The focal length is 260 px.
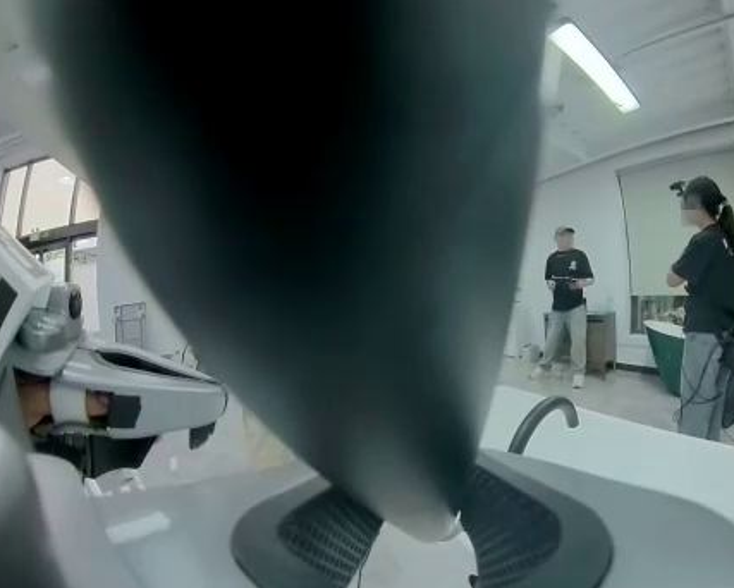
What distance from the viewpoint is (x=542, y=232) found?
310.6 centimetres

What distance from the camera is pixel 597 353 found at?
1.98m

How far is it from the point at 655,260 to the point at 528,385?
2058 millimetres

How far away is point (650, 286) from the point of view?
1.81 meters

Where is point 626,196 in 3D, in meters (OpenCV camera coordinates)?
(2.914, -1.262, 2.023)

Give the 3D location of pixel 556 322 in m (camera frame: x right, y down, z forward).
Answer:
(1.929, 0.261, 2.200)

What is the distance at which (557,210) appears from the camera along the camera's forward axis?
2878 mm

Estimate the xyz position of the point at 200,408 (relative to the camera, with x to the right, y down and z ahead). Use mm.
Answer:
(-109, 69, 148)

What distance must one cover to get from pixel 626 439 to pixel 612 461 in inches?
3.32

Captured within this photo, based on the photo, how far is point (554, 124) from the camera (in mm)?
1943

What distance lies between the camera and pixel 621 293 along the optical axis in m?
2.10

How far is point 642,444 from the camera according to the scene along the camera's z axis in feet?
1.35

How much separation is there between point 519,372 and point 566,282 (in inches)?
49.45

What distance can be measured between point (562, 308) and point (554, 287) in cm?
23.1

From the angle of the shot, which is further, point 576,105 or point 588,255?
point 588,255

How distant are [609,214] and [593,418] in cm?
300.5

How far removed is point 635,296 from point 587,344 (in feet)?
2.93

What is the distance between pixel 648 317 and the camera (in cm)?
182.4

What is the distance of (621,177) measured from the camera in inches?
80.91
